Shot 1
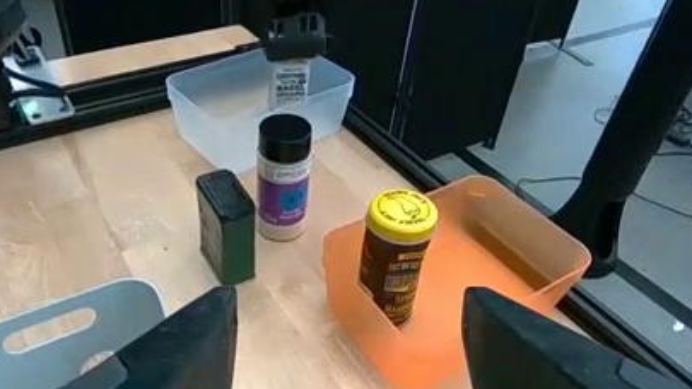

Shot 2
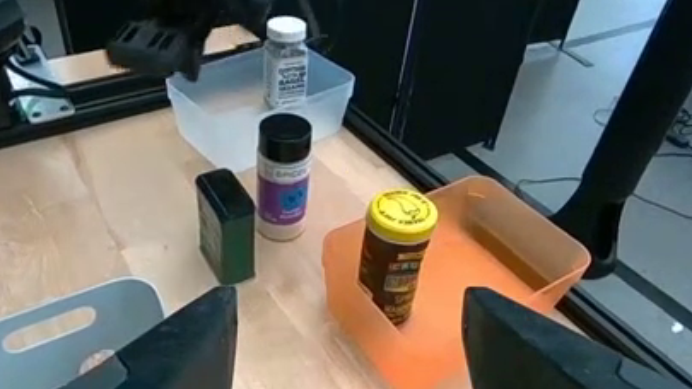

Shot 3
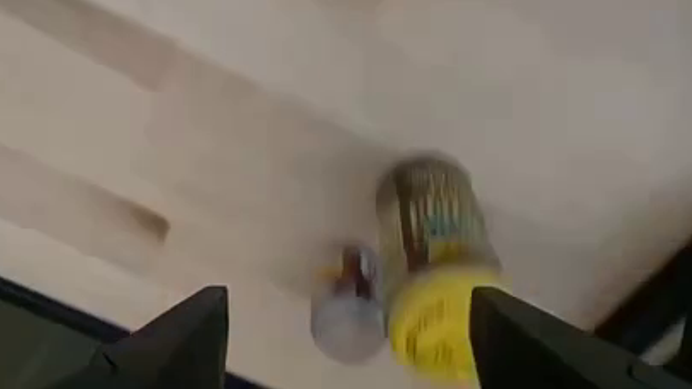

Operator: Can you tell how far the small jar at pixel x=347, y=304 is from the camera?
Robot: roughly 27.6 cm
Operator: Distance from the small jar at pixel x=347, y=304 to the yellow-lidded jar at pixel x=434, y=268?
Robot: roughly 8.3 cm
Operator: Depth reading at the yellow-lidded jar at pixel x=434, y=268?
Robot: roughly 20.4 cm
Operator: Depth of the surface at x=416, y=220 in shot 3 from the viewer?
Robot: roughly 23.8 cm
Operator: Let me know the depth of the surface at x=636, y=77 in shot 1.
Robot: roughly 144.5 cm
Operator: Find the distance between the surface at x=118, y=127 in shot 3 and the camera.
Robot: roughly 27.4 cm
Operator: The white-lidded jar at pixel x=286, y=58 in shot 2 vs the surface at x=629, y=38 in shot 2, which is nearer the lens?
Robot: the white-lidded jar at pixel x=286, y=58 in shot 2
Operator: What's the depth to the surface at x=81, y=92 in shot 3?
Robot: roughly 26.5 cm
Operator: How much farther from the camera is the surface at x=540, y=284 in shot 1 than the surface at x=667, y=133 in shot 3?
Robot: 20.9 cm
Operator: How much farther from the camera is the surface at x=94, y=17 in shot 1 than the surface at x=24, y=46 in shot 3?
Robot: 119.2 cm
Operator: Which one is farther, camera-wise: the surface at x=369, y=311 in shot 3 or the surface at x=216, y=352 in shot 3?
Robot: the surface at x=369, y=311 in shot 3
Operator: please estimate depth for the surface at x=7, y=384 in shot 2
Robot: roughly 33.5 cm
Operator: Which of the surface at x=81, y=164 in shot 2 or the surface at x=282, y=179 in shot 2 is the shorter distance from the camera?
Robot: the surface at x=282, y=179 in shot 2
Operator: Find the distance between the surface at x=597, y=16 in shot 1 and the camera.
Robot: roughly 349.1 cm
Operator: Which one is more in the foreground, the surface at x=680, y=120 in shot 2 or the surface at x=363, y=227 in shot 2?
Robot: the surface at x=363, y=227 in shot 2
